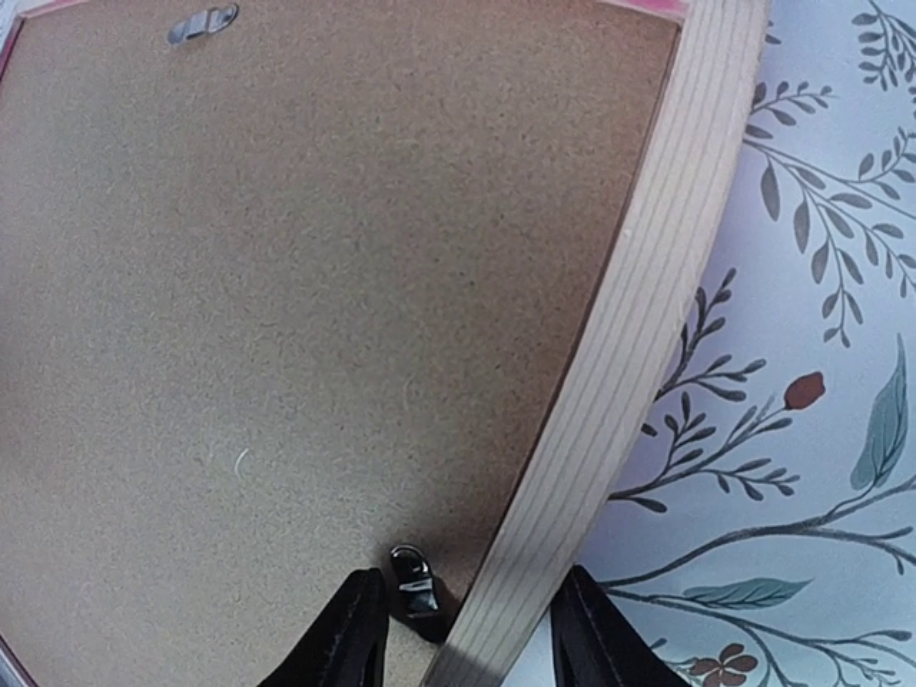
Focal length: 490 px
[request] Would a move to the left bring the gripper in line with the small metal clip seen at 211,20? Write 1 for yes and 0 for no.
[reply] 1
[request] What's the range from the camera to the small metal clip seen at 211,20? (Unit: meters)
[reply] 0.108 m
